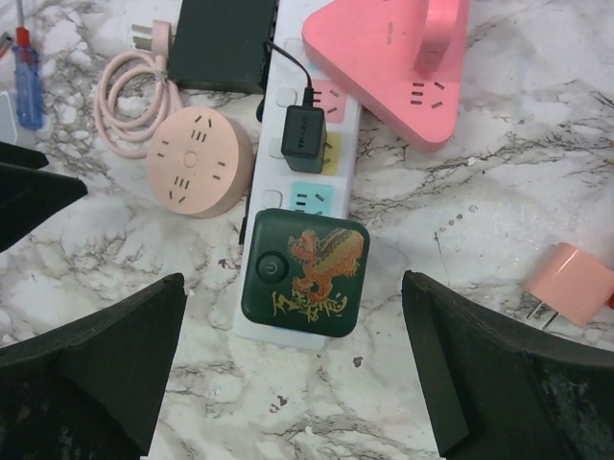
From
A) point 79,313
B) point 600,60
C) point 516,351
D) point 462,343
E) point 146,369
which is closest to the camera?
point 516,351

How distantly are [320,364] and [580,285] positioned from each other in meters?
0.202

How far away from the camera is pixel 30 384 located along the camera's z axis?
0.067 metres

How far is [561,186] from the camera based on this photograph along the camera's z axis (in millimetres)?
273

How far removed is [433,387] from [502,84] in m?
0.263

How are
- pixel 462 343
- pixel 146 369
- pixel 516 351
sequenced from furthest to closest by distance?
1. pixel 146 369
2. pixel 462 343
3. pixel 516 351

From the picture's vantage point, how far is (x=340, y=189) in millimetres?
295

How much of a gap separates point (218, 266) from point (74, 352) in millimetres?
283

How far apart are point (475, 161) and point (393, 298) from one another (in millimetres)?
126

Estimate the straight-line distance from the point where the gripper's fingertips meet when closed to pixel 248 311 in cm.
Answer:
4.2

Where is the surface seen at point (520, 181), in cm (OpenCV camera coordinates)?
(15.9, -3.9, 28.2)

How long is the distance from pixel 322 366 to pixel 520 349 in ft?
0.885

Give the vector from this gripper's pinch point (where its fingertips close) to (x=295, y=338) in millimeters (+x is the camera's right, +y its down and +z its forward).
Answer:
(-5, 64, 147)

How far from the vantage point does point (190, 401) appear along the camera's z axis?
362mm

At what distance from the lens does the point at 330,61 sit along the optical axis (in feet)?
0.878

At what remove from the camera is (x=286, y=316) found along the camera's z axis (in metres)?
0.177

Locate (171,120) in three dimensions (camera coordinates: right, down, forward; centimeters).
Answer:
(-13.0, -10.5, 35.0)

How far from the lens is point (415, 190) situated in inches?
12.04

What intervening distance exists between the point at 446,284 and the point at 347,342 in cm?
9.5

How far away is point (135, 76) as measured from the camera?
0.404m

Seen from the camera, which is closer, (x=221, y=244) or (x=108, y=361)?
(x=108, y=361)

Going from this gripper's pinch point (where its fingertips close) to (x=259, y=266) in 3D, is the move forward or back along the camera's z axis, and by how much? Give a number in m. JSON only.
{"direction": "forward", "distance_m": 0.026}

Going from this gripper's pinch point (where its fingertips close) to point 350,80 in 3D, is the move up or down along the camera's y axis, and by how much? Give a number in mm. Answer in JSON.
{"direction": "up", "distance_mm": 129}

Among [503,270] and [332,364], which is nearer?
[503,270]

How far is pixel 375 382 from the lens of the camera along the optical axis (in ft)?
1.011

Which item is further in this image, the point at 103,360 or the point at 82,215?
the point at 82,215

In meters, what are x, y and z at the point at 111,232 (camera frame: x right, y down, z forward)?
(-0.214, 0.000, 0.403)
